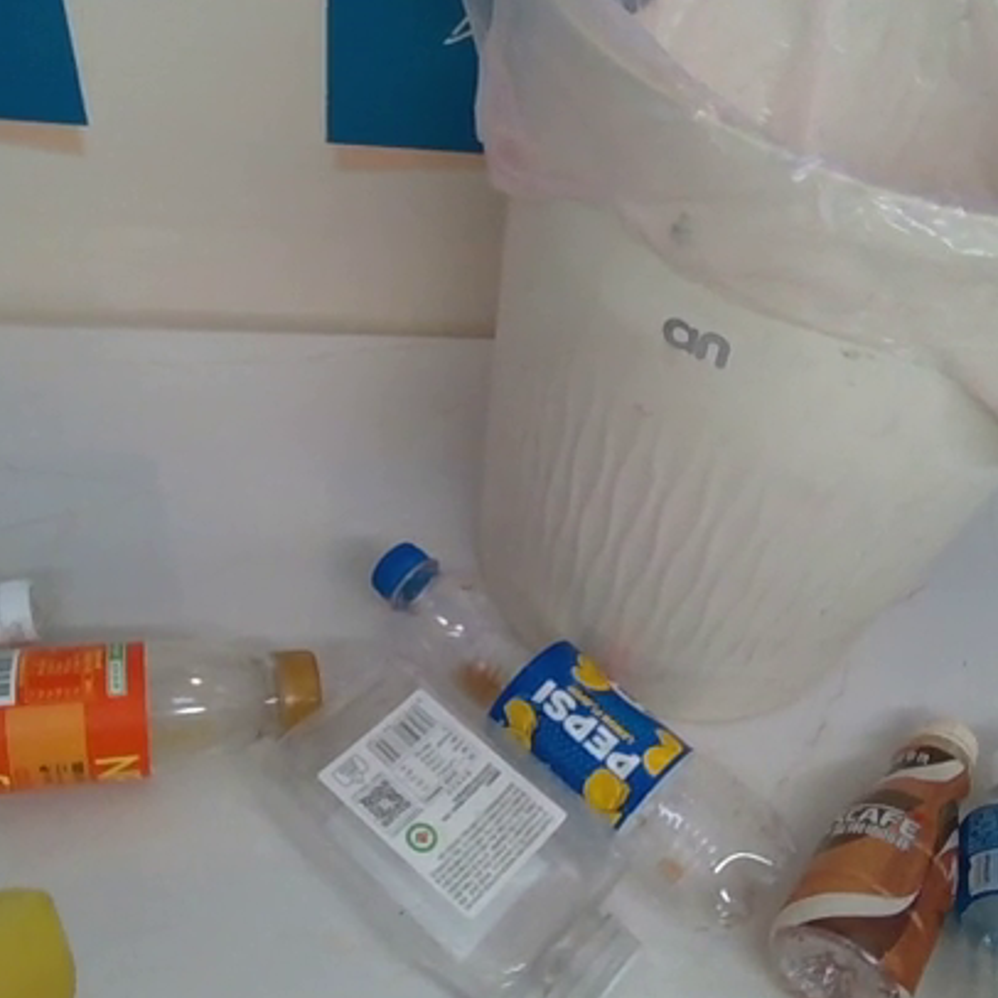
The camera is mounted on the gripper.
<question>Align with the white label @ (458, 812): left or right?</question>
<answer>Left</answer>
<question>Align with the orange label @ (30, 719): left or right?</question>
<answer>Left</answer>
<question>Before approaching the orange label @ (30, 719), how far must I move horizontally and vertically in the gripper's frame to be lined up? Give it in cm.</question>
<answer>Left: 20.0 centimetres, then down: 14.1 centimetres</answer>
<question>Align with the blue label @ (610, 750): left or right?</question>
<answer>Right</answer>
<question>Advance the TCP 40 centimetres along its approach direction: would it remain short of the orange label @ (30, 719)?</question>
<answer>No</answer>
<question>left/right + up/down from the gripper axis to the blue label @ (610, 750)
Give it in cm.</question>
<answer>Right: 3.0 centimetres, then down: 17.2 centimetres</answer>
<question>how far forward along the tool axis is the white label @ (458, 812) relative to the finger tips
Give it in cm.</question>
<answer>Approximately 24.2 centimetres</answer>
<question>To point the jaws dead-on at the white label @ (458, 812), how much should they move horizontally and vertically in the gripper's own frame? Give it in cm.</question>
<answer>Left: 3.3 centimetres, then down: 18.3 centimetres</answer>
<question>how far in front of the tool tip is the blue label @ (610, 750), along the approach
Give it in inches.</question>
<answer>Approximately 10.6 inches</answer>
